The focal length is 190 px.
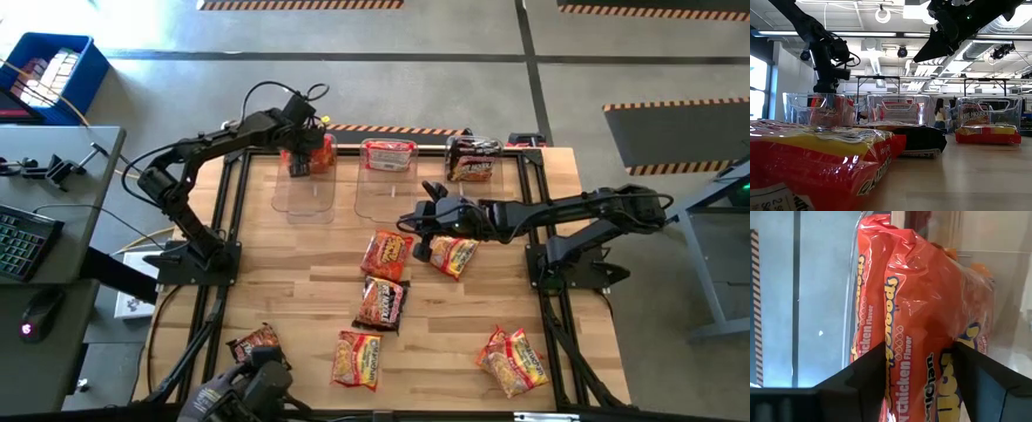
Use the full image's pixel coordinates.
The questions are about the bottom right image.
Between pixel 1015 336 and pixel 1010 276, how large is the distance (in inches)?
2.09

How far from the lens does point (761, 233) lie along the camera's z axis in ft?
5.54

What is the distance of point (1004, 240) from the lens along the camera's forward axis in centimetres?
15.7

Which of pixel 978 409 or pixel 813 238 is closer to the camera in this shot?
pixel 978 409

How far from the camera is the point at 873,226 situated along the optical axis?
90mm

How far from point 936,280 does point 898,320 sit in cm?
2.4

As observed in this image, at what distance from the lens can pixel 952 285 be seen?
8.6 centimetres

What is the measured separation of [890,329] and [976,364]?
0.04 metres

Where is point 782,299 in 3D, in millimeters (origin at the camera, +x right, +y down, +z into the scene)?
(-899, -144, 1652)

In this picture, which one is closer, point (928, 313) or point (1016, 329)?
point (928, 313)

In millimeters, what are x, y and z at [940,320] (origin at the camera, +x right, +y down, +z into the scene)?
(22, 2, 83)

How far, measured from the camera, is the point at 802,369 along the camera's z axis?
1.64 meters

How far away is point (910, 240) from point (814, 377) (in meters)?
1.71

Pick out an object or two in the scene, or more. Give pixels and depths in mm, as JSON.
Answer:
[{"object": "orange chicken-flavor packet", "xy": [916, 328], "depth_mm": 78}]

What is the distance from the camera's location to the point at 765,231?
1.67 metres

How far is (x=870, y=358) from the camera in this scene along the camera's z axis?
0.08 m

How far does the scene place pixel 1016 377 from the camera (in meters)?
0.06

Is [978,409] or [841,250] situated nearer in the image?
[978,409]
